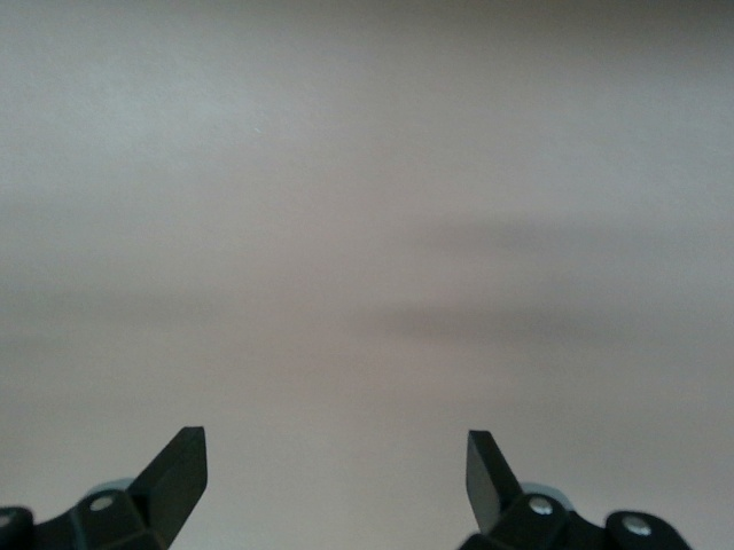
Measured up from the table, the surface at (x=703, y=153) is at zero millimetres.
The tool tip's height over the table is three hundred millimetres.
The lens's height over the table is four hundred forty-three millimetres.
